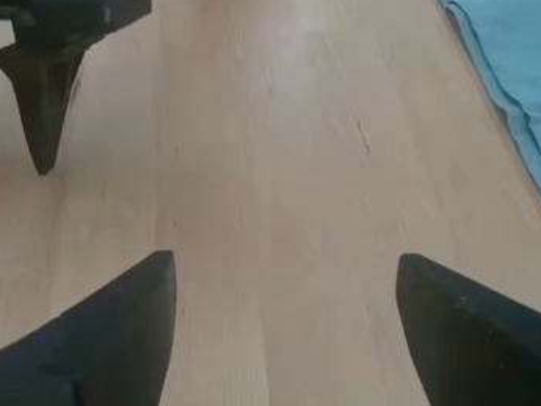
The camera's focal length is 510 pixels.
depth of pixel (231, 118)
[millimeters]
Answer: 294mm
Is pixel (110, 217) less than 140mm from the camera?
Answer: no
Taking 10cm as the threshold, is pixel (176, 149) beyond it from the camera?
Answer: yes
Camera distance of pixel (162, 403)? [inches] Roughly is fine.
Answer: 8in
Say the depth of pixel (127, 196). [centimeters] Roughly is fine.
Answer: 26cm
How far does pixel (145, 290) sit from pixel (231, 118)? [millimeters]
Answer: 220mm
